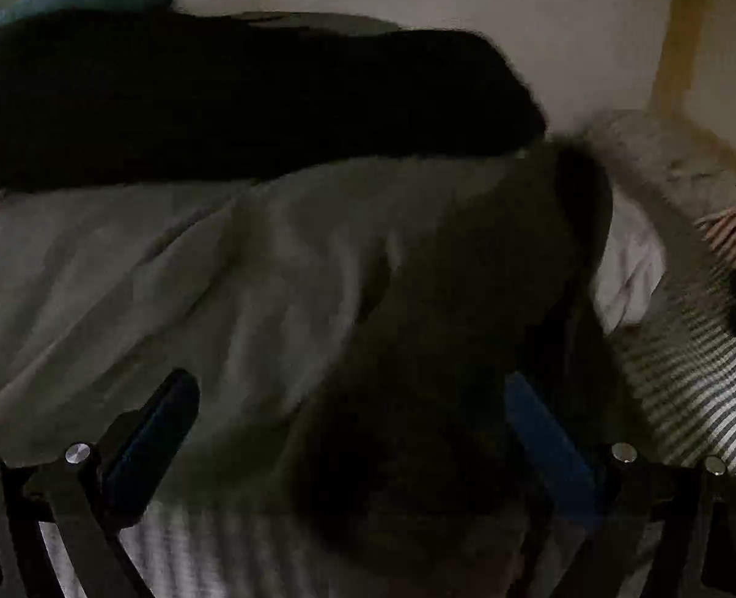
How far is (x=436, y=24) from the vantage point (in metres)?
0.81

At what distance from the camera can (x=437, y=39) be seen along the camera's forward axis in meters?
0.41

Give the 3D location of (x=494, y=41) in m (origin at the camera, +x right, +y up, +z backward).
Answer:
(0.384, 0.744, -0.866)

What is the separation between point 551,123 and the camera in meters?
1.06

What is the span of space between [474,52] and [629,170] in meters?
0.75

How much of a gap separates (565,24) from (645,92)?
1.777ft

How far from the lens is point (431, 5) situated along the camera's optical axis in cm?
77.5

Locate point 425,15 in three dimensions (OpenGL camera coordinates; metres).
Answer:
(0.165, 0.759, -0.793)

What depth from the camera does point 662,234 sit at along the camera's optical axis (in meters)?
0.57

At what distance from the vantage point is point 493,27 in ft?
2.74

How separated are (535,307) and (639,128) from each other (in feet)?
3.75

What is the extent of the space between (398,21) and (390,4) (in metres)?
0.06

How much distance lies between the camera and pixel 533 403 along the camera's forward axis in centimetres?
9.2

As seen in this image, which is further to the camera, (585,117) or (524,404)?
(585,117)

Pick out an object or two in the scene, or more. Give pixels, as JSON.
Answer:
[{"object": "dark garment", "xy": [419, 385]}, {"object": "grey sheet", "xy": [83, 263]}]

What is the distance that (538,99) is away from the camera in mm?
1007

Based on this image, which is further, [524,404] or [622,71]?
[622,71]
